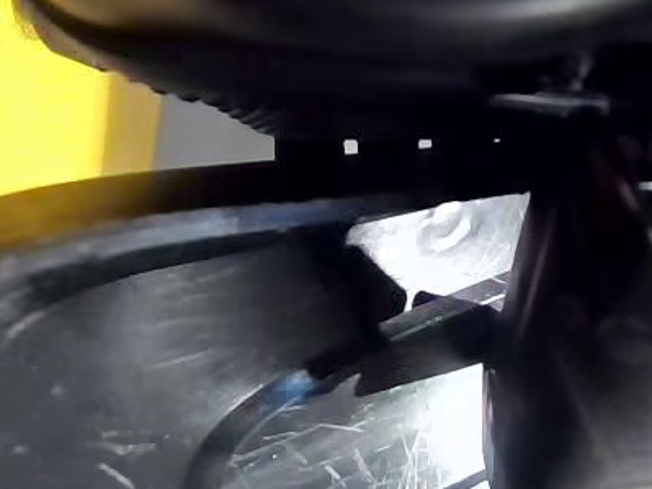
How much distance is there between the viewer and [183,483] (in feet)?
0.29

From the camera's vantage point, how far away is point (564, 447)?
6.2 centimetres

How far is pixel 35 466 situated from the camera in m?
0.07

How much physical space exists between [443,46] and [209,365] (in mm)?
58

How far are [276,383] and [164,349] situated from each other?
19mm

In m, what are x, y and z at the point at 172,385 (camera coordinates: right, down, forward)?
(-0.023, 0.021, 0.079)

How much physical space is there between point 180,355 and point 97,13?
0.149 feet

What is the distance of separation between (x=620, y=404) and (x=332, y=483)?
0.06m

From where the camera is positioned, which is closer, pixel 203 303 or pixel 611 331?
pixel 611 331

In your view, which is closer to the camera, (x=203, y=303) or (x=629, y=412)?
(x=629, y=412)

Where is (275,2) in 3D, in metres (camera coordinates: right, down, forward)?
(-0.004, -0.022, 0.047)

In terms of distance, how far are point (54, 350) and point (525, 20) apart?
68 mm

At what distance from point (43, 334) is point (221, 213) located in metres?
0.03

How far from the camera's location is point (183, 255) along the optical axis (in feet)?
0.23

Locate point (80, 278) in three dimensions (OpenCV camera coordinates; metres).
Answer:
(-0.029, 0.004, 0.066)

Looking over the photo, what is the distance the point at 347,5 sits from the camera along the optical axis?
4.6cm

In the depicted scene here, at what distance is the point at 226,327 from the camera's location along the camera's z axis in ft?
0.25

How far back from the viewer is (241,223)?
6.7 cm

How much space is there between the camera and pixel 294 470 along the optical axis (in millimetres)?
94

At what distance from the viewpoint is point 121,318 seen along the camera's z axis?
71 mm

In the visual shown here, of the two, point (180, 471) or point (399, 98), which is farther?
point (180, 471)
